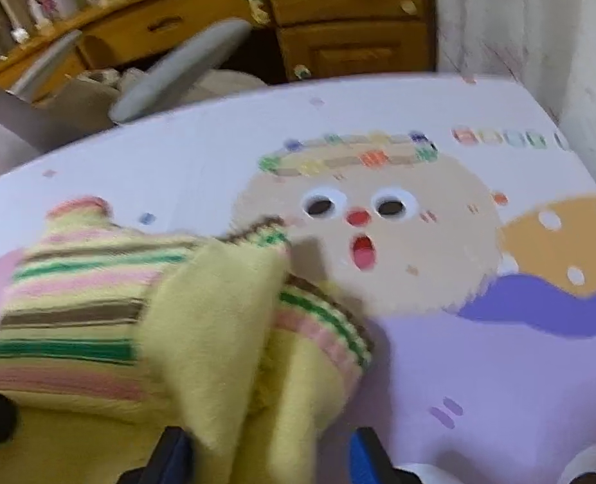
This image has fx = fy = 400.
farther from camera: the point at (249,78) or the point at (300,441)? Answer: Of the point at (249,78) and the point at (300,441), the one sitting further away is the point at (249,78).
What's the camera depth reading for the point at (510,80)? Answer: The camera's distance to the point at (510,80) comes out to 34.5 cm.
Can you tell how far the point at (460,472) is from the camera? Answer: Measured from the camera, the point at (460,472) is 14.1 cm away.
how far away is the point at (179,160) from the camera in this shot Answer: Measured from the camera, the point at (179,160) is 32.5 cm away.
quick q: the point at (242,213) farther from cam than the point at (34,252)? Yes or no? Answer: Yes
